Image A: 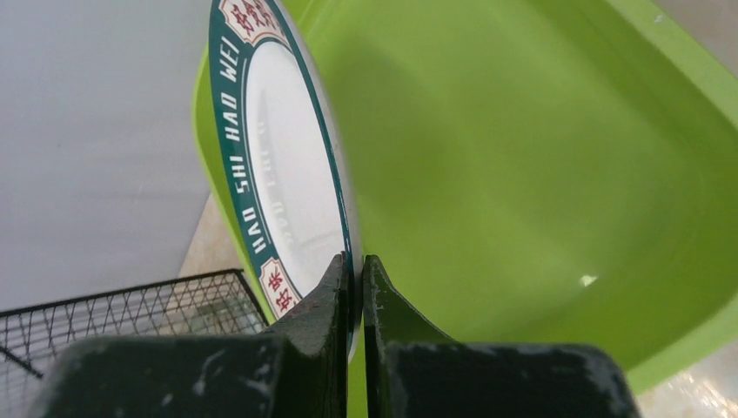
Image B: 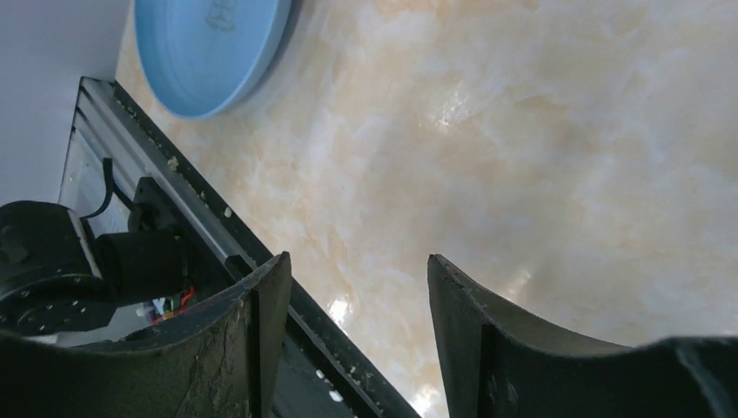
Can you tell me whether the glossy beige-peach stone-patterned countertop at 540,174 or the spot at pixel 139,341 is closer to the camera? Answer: spot at pixel 139,341
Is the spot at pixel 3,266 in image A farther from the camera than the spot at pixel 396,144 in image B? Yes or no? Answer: Yes.
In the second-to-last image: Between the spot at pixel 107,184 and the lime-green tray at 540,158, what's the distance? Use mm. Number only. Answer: 433
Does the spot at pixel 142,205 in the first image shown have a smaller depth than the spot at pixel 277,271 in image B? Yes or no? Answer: No.
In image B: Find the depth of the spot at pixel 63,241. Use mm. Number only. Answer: 253
